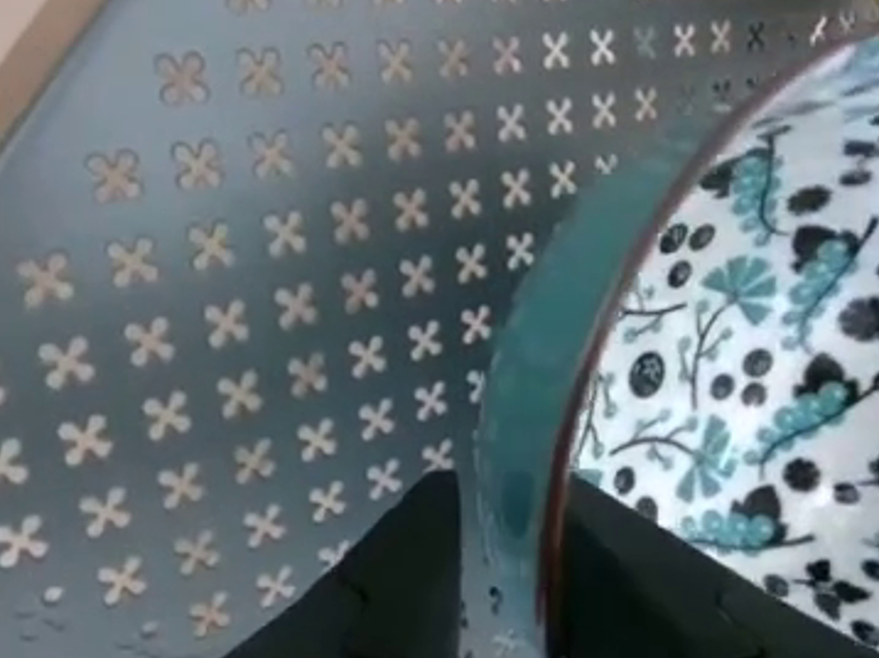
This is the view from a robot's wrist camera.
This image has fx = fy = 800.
Operator: The blue-and-white patterned mini bowl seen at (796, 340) left of the gripper?
A) Yes
B) No
Robot: B
Operator: What is the projected distance from the fingertips to the blue-and-white patterned mini bowl along the approach direction?
A) 1.3 cm
B) 2.7 cm
C) 5.5 cm
Robot: C
